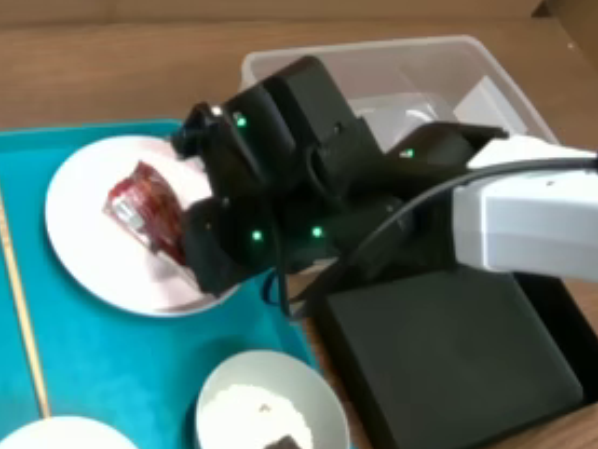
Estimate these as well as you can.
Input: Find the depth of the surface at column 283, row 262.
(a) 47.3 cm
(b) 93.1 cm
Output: a
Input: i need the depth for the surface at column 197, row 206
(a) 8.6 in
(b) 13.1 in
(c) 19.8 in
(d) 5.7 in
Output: c
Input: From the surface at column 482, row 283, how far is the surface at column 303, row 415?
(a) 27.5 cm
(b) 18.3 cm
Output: a
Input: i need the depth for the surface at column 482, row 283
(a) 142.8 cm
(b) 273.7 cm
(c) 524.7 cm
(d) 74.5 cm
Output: d
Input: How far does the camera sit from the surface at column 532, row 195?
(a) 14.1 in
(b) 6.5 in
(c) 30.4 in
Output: a
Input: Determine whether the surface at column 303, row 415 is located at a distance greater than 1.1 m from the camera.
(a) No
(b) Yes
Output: a
